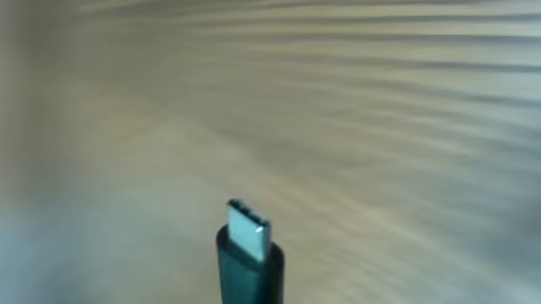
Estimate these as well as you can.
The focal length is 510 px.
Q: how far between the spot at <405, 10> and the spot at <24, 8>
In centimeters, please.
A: 36.7cm
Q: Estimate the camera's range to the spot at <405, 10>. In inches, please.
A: 7.4in
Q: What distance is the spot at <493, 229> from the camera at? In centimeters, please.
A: 17.5cm
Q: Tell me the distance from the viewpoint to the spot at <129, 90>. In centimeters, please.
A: 33.2cm
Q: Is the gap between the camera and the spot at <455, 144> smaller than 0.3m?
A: yes
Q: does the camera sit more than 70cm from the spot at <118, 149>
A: no
